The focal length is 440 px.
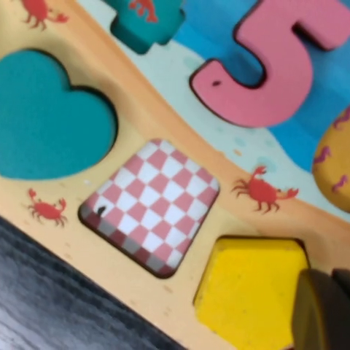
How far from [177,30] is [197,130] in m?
0.026

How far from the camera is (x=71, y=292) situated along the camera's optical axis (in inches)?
5.28

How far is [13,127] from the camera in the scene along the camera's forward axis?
11.4 cm

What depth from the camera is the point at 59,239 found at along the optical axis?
0.126m

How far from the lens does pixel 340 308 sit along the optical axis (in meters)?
0.092

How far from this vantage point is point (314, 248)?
0.127 metres

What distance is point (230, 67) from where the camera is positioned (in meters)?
0.115

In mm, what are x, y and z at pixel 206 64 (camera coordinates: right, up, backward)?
(8, 28, -112)

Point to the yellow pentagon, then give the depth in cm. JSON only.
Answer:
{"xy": [248, 291], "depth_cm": 12.3}

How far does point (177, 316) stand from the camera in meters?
0.132

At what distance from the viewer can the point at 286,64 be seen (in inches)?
4.35

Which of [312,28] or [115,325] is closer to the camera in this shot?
[312,28]

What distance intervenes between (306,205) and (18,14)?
9.2cm

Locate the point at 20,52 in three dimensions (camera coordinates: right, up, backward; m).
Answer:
(-0.039, 0.031, -0.110)

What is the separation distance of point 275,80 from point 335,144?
0.088 ft
